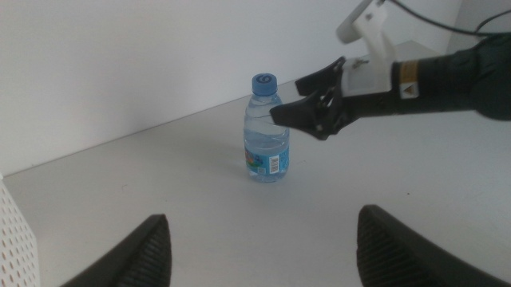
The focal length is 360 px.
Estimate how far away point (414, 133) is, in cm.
61.2
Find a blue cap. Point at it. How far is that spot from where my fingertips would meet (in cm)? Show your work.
Where the fingertips would meet: pixel (268, 238), depth ≈ 11.9 cm
Blue cap: pixel (263, 80), depth ≈ 45.5 cm
Forward = object depth - fingertip depth = 45.5 - 11.9 = 33.6 cm
Right of the fingertips ≈ 0.6 cm
Down from the fingertips ≈ -11.2 cm
Distance = √(forward² + right² + down²) = √(33.6² + 0.6² + (-11.2)²) = 35.4 cm
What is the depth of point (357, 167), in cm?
55.8
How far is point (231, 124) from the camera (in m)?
0.665
